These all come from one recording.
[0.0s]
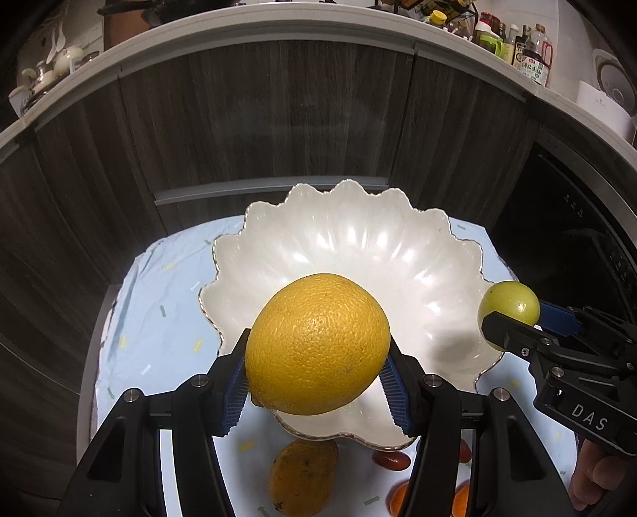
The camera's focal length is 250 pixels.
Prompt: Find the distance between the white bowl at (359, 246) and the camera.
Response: Depth: 30.9 cm.

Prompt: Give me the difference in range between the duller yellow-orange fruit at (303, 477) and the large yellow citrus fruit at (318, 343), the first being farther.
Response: 5.0 cm behind.

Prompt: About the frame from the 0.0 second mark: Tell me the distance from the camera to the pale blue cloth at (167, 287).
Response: 25.8 cm.

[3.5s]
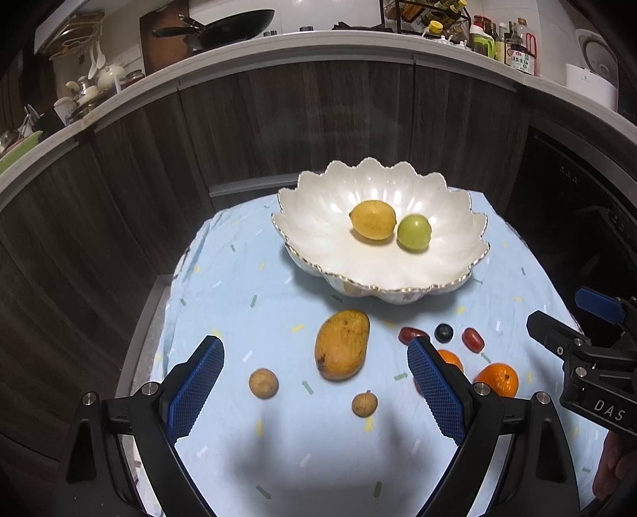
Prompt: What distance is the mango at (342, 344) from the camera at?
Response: Looks like 20.6 cm.

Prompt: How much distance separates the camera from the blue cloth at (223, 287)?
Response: About 30.3 cm.

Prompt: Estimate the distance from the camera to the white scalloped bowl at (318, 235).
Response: About 35.7 cm.

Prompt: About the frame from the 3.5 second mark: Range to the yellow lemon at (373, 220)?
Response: Its depth is about 31.2 cm.

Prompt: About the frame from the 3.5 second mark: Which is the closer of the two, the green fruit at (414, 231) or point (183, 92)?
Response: The green fruit at (414, 231), by the look of it.

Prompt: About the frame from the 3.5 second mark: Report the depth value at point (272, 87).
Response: Close to 48.2 cm.

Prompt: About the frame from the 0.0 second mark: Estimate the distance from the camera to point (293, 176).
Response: Looks like 53.3 cm.

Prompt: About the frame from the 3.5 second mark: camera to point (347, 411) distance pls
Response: Looks like 18.9 cm.

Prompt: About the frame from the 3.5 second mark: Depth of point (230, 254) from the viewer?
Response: Approximately 34.9 cm.

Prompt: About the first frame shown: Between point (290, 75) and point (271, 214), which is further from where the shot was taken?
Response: Point (290, 75) is further.

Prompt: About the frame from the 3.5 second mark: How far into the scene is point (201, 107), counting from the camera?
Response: The camera is 49.4 cm from point (201, 107).

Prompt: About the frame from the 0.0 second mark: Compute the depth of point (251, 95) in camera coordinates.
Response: I'd say 38.1 cm.

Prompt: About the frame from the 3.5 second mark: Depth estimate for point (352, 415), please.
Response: I'd say 18.6 cm.

